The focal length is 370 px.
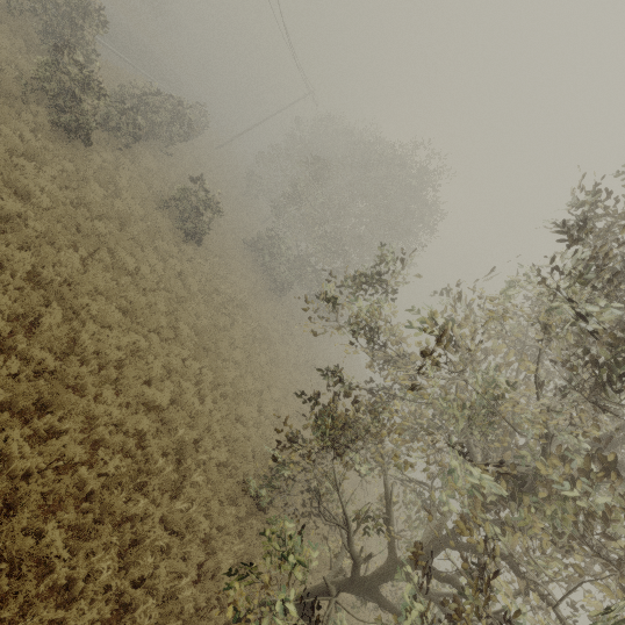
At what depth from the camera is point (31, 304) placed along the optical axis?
8319 mm

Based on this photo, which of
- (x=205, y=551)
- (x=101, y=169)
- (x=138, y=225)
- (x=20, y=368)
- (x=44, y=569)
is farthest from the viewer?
(x=101, y=169)

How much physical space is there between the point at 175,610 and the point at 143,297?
29.1ft

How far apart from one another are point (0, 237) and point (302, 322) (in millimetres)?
23582

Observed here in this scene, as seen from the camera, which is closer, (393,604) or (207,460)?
(393,604)

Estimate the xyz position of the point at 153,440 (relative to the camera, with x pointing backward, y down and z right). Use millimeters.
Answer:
(-9234, 3271, -4044)

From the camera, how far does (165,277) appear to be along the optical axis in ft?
48.5

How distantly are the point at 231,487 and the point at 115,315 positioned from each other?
6.07 m

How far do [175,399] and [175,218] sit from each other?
1098 cm

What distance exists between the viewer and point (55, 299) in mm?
9076

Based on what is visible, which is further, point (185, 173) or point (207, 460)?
point (185, 173)

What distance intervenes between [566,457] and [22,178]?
13971 mm

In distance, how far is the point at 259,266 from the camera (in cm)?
2830

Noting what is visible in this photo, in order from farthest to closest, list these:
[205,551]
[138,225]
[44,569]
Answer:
[138,225] > [205,551] > [44,569]

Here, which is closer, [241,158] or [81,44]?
[81,44]

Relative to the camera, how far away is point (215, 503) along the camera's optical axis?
32.1 ft

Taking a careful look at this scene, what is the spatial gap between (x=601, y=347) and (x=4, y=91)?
1726 cm

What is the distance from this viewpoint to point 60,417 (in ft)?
25.7

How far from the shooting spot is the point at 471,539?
5049 mm

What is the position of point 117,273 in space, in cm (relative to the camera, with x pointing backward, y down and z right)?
(-1187, -123, -627)
